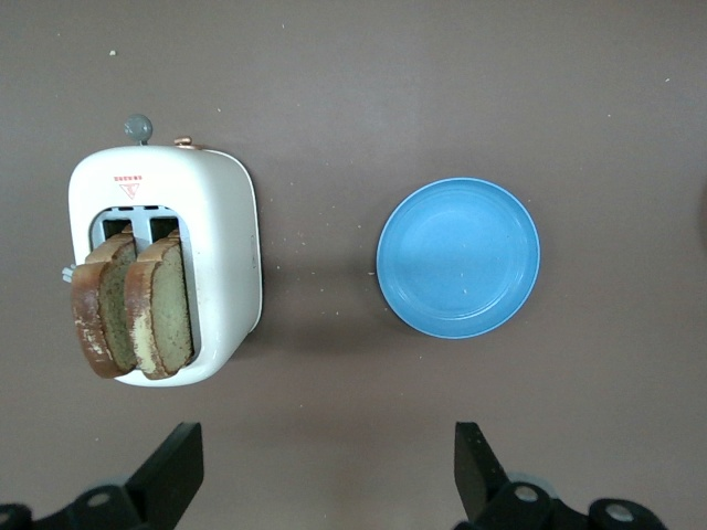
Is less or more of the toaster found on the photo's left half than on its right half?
more
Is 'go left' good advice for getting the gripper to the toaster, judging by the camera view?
yes
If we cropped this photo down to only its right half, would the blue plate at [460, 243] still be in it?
yes
